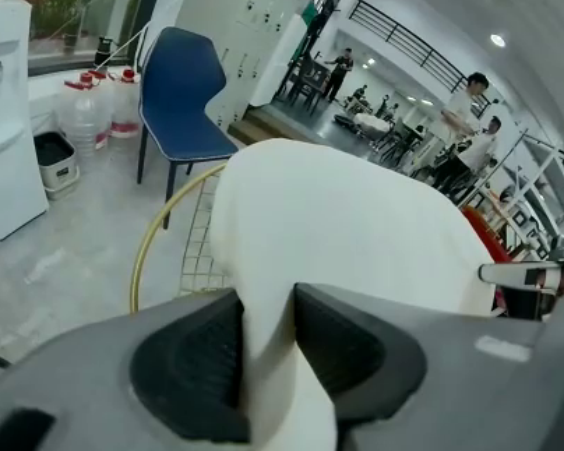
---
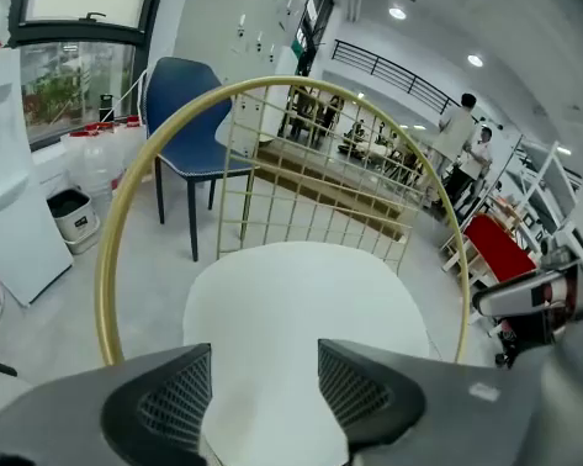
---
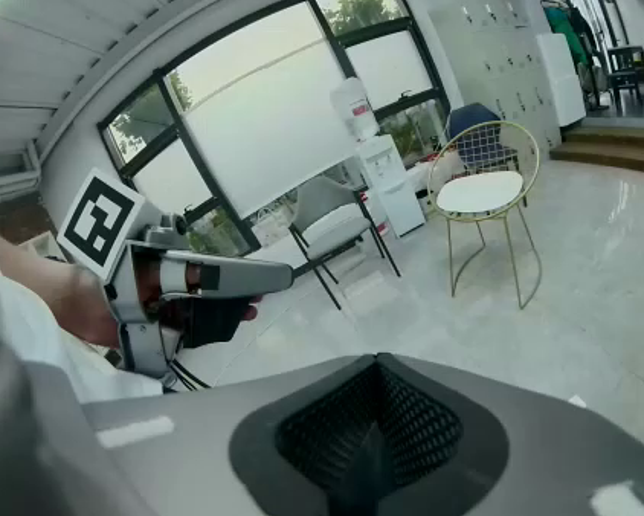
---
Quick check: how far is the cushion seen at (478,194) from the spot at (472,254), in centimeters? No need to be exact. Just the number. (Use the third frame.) 51
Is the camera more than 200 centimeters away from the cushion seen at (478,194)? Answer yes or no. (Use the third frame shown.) No.
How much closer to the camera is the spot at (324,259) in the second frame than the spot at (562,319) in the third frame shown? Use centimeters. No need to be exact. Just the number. 27
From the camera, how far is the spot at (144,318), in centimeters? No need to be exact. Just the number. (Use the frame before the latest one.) 47
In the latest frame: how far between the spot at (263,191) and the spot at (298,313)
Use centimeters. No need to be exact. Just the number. 128
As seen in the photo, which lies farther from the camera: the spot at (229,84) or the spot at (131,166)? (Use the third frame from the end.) spot at (229,84)
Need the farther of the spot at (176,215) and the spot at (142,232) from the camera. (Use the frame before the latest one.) spot at (176,215)
